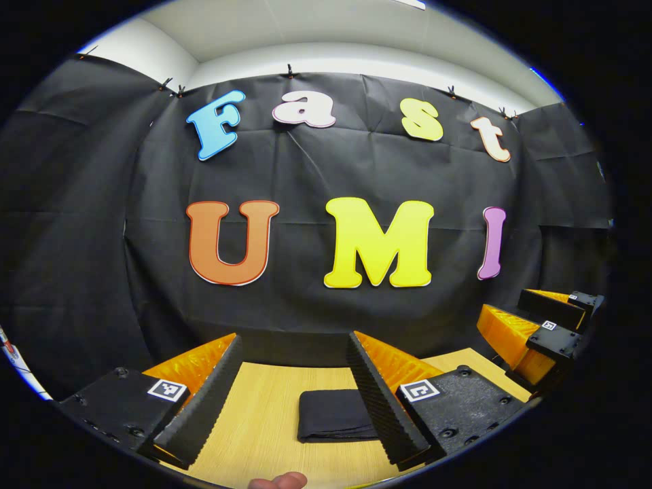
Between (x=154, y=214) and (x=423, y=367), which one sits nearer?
(x=423, y=367)

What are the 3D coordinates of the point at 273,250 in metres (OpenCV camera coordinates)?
(-0.150, 0.019, 0.607)

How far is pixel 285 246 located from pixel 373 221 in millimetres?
267

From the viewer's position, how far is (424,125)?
0.65 metres

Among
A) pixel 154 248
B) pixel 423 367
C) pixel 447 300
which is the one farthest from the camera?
pixel 447 300

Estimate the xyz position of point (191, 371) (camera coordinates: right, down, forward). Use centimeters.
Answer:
(-6.2, 7.0, 7.2)

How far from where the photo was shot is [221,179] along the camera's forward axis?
2.012 ft

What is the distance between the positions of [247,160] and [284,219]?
10.23 inches

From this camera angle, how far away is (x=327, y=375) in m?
0.59

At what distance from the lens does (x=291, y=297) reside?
60.4 cm

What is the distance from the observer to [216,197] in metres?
0.61

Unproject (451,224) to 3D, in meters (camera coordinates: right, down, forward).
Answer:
(0.422, -0.076, 0.637)

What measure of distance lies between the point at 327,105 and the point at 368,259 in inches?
24.42

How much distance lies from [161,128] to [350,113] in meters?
0.74

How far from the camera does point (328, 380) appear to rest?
1.833 feet

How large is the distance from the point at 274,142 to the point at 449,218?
635 mm

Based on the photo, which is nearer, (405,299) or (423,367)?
(423,367)

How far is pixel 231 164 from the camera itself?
2.013 ft

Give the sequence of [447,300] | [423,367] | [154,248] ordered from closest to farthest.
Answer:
[423,367], [154,248], [447,300]

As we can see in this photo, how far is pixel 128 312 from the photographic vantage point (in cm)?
50.1

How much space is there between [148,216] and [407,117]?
1011 mm

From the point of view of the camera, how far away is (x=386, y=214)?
627 mm

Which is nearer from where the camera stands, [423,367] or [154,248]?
[423,367]
